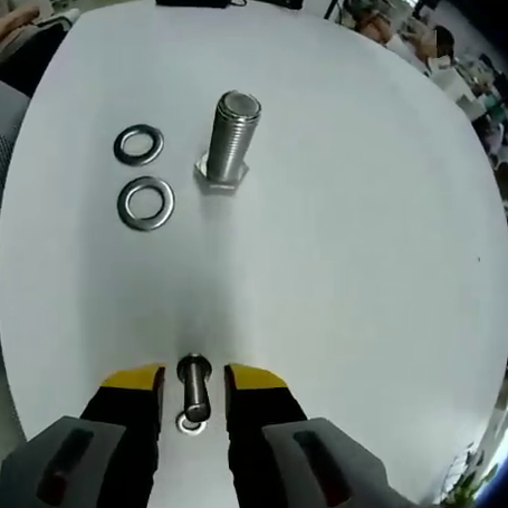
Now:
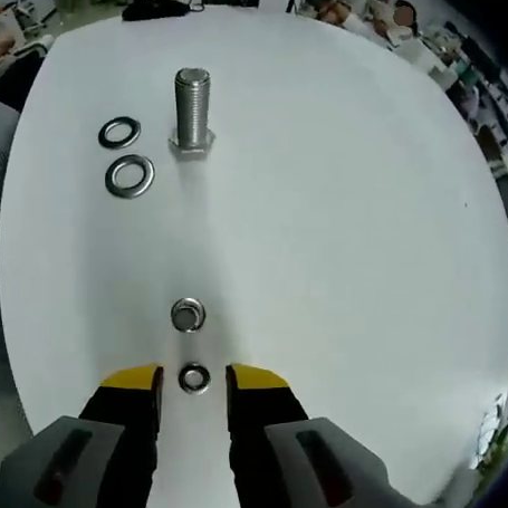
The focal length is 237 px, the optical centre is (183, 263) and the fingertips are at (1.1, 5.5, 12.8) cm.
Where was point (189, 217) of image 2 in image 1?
[209, 251]
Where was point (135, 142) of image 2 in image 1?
[156, 160]
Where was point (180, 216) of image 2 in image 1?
[199, 249]
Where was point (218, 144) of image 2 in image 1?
[249, 175]
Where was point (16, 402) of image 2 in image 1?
[6, 395]
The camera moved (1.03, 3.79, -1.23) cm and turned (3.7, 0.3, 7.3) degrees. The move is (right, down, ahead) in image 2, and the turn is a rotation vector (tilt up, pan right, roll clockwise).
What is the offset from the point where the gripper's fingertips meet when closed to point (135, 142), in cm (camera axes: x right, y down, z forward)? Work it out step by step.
Match in image 1: (156, 160)
Lens distortion: too large to triangulate
Estimated depth ≈ 16.9 cm
Right of the camera ≈ -3.8 cm
Down from the camera ≈ -9.7 cm
From the fingertips = (right, down, depth) - fingertips = (-3.8, -9.7, 16.9) - (1.1, 5.5, 12.8) = (-4.9, -15.2, 4.1) cm
Between the fingers? no
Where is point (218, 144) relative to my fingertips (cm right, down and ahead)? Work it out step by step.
Match in image 1: (249, 175)
Lens distortion: too large to triangulate
Estimated depth ≈ 16.7 cm
Right of the camera ≈ 2.7 cm
Down from the camera ≈ -9.3 cm
From the fingertips = (right, down, depth) - fingertips = (2.7, -9.3, 16.7) - (1.1, 5.5, 12.8) = (1.6, -14.8, 3.9) cm
Between the fingers? no
